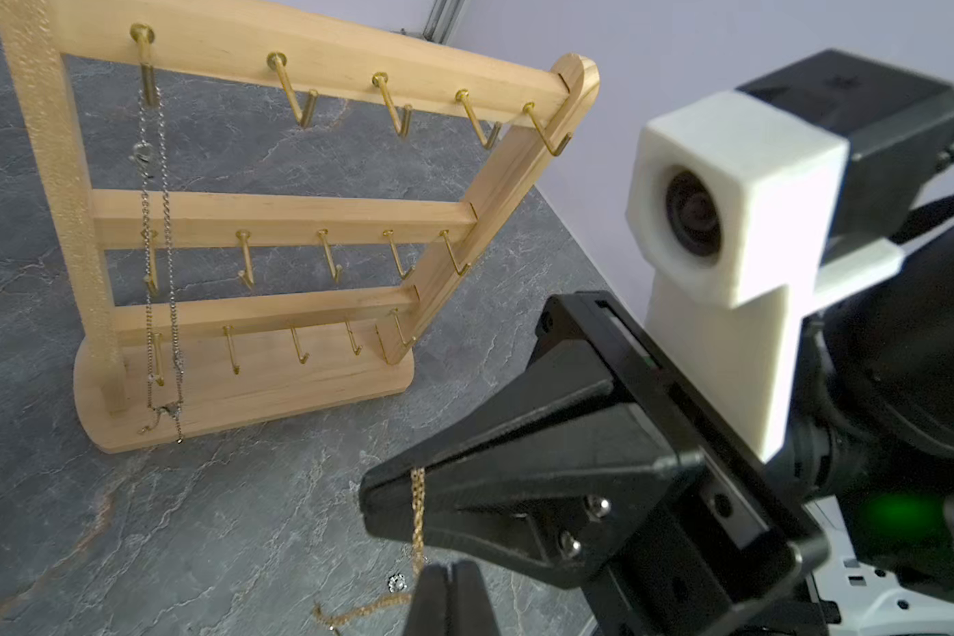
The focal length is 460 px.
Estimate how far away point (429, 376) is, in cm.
44.9
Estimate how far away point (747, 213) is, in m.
0.071
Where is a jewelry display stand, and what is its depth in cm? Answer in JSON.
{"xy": [261, 358], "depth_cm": 37.3}
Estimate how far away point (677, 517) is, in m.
0.112
